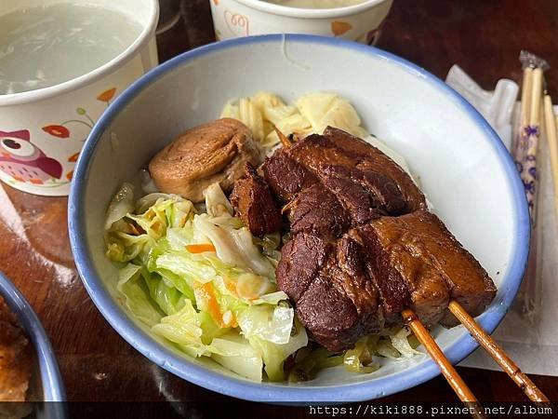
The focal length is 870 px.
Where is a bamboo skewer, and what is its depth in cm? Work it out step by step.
Position in the image: (429, 343)
Endpoints: (275, 128), (482, 415)
Apparent size = sqrt((482 - 275)**2 + (415 - 128)**2) = 354 px
Real size ~ 11.6 cm
Depth = focal length * real size / apparent size = 870 * 11.6 / 354 = 28.5 cm
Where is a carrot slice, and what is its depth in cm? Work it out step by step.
Position in the image: (211, 303)
Endpoints: (204, 284), (221, 327)
Apparent size = sqrt((221 - 204)**2 + (327 - 284)**2) = 46 px
Real size ~ 1.7 cm
Depth = focal length * real size / apparent size = 870 * 1.7 / 46 = 32.2 cm
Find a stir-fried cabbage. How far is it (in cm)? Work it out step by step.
Position in the image: (202, 280)
Endpoints: (114, 198), (285, 358)
Apparent size = sqrt((285 - 114)**2 + (358 - 198)**2) = 234 px
Real size ~ 8.7 cm
Depth = focal length * real size / apparent size = 870 * 8.7 / 234 = 32.3 cm
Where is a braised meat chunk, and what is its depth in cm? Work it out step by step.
Position in the image: (364, 243)
Endpoints: (278, 150), (444, 325)
Apparent size = sqrt((444 - 278)**2 + (325 - 150)**2) = 241 px
Real size ~ 8.7 cm
Depth = focal length * real size / apparent size = 870 * 8.7 / 241 = 31.4 cm
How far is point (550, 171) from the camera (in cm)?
40.8
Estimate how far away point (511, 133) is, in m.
0.421
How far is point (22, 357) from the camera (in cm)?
27.7
